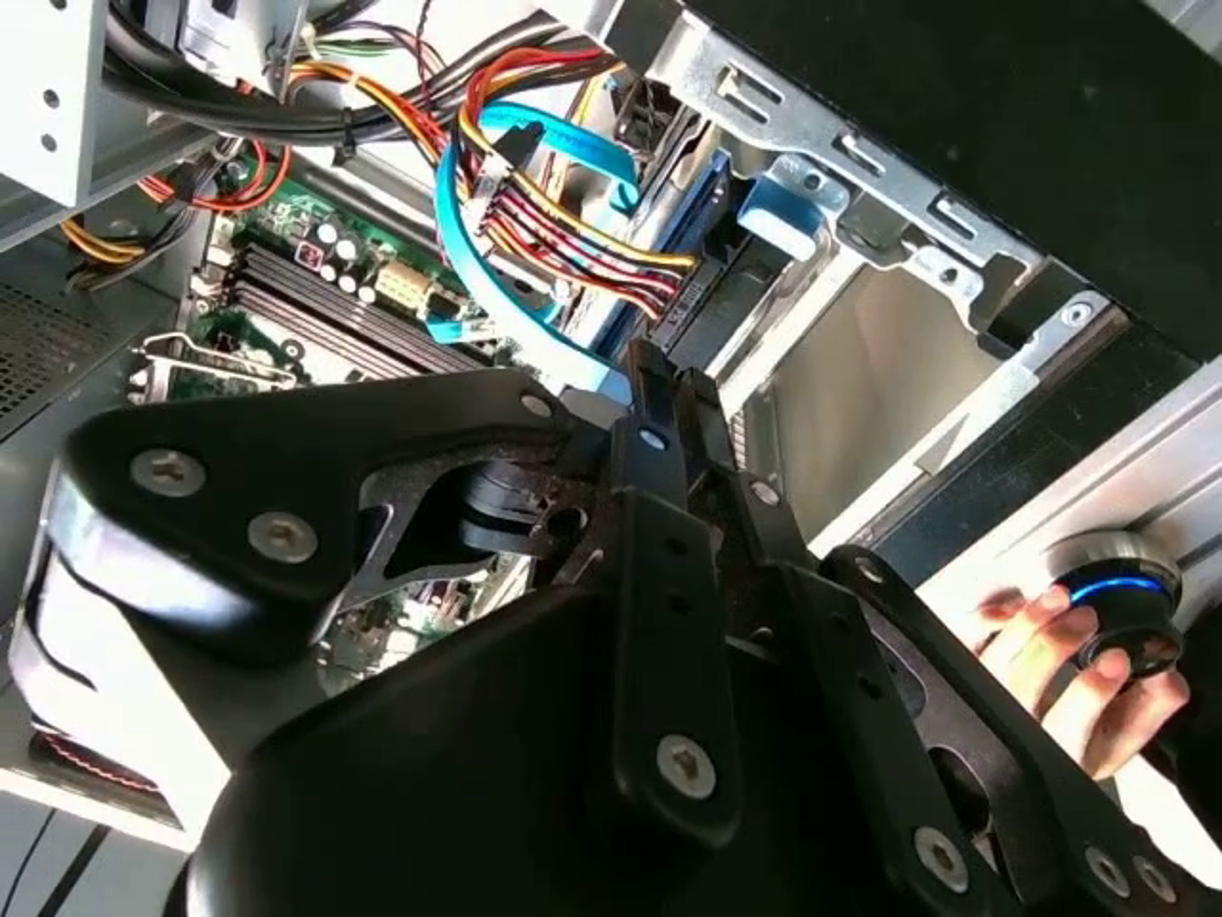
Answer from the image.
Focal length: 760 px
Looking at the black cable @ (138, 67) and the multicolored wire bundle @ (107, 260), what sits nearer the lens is the black cable.
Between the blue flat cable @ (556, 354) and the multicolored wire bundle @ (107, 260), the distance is 24 cm.
